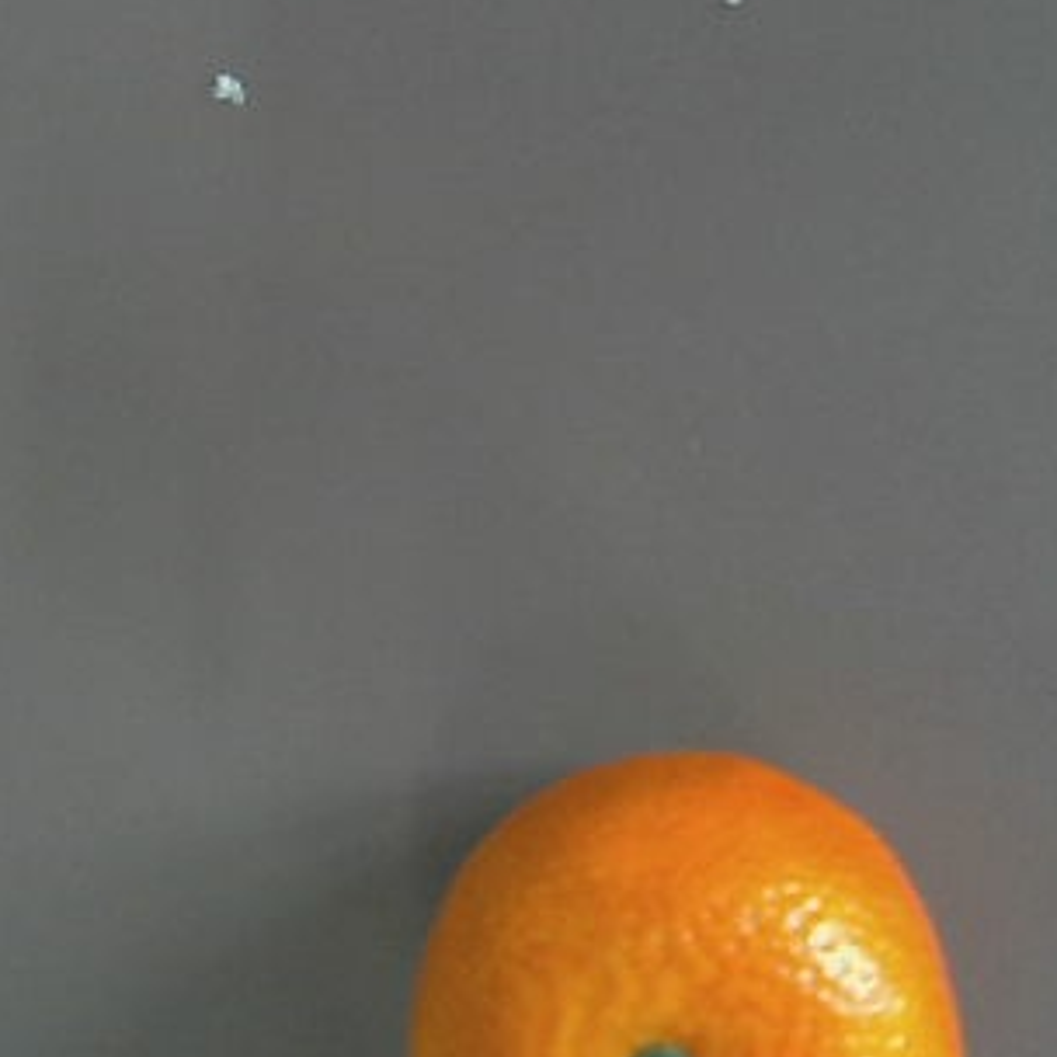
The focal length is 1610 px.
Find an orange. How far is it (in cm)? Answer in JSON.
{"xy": [686, 1027], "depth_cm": 18.9}
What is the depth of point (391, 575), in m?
0.258
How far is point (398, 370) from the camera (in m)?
0.259
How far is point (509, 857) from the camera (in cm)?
20.7
